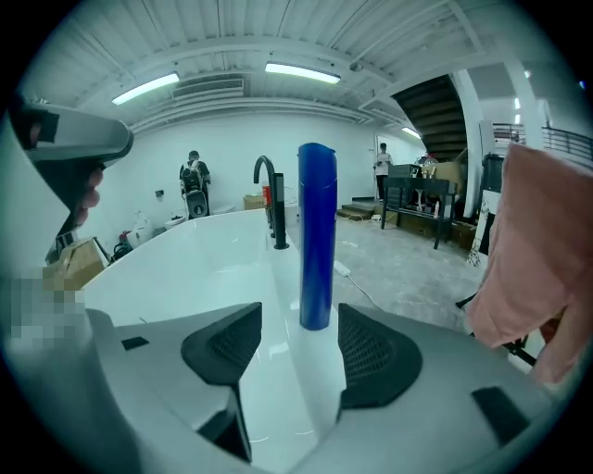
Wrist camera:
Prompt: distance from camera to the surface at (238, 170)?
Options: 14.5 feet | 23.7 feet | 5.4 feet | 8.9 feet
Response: 8.9 feet

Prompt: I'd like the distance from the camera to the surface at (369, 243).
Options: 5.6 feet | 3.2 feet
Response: 5.6 feet

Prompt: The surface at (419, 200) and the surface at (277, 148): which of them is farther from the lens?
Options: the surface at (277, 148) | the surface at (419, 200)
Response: the surface at (277, 148)

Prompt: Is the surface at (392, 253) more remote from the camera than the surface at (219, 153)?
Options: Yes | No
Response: No

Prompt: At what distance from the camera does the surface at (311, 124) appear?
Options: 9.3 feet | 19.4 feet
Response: 9.3 feet

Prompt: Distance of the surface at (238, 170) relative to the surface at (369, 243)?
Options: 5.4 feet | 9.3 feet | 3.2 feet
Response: 9.3 feet

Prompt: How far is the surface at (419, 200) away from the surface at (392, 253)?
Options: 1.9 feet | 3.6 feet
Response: 3.6 feet

